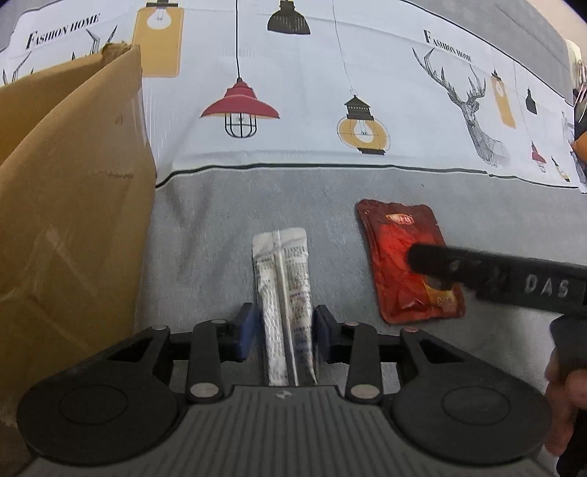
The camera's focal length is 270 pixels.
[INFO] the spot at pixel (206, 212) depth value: 0.206 metres
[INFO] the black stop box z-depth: can't see any black stop box
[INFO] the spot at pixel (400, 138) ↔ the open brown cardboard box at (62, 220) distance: 0.326 metres
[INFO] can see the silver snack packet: yes
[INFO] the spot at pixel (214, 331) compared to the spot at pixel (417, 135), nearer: the spot at pixel (214, 331)
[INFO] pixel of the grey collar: no grey collar in this image
